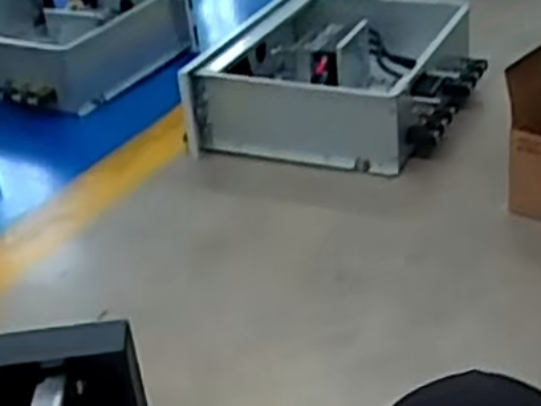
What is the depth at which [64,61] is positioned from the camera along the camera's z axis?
2173 millimetres

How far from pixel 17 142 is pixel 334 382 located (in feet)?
3.626

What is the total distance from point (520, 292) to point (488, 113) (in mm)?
585

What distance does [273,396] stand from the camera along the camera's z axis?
4.245 feet

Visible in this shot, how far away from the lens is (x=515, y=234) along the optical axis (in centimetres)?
154.7

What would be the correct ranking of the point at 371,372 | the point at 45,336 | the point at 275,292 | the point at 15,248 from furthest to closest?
the point at 15,248 → the point at 275,292 → the point at 371,372 → the point at 45,336

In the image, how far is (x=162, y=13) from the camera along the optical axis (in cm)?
240.9

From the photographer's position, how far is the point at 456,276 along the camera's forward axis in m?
1.485

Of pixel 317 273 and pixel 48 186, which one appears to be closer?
pixel 317 273

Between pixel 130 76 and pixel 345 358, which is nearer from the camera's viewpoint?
pixel 345 358

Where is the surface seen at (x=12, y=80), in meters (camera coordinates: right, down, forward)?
(-0.594, -0.282, 2.187)

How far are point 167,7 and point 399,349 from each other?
4.480 feet

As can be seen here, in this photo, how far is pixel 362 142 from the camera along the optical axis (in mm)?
1799

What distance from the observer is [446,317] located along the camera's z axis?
55.70 inches

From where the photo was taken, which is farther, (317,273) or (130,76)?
(130,76)

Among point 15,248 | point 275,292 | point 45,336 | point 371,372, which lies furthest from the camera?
point 15,248

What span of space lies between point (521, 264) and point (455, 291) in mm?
121

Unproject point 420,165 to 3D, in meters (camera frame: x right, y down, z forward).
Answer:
(0.292, -0.073, 1.790)

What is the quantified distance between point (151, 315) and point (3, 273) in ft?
1.246

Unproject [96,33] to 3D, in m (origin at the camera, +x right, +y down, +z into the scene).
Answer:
(-0.410, -0.397, 2.230)

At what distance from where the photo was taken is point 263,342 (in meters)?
1.411

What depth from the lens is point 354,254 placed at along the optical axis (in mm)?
1562

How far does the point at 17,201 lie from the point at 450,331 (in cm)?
109.8
